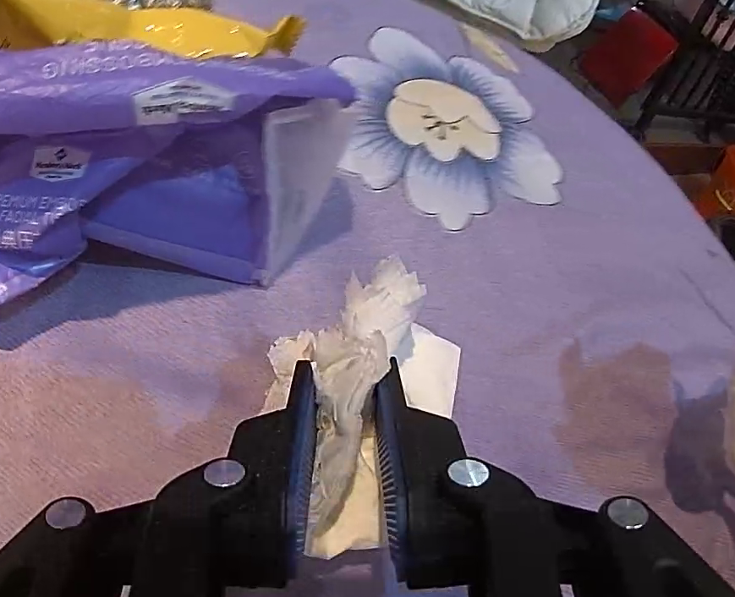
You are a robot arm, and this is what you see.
<question>Give an estimate of the distance between the purple tissue pack at (108, 146) and the yellow wrapper at (108, 24).</question>
<answer>4.9 cm</answer>
<question>Can you estimate how far the spot at (277, 210) is from the spot at (505, 300)?</question>
<answer>10.1 cm</answer>
<question>Straight-line distance, the spot at (670, 397) to the spot at (359, 508)?</question>
<answer>15.9 cm</answer>
<question>Find the difference in distance from the camera, the spot at (430, 594) versus the spot at (359, 508).</question>
<answer>2.4 cm</answer>
<question>Could you tell me how far apart the spot at (436, 503) and the spot at (430, 594) really are?</question>
<answer>8.5 cm</answer>
<question>which is nearer, the spot at (436, 503) or the purple tissue pack at (108, 146)</question>
<answer>the spot at (436, 503)</answer>
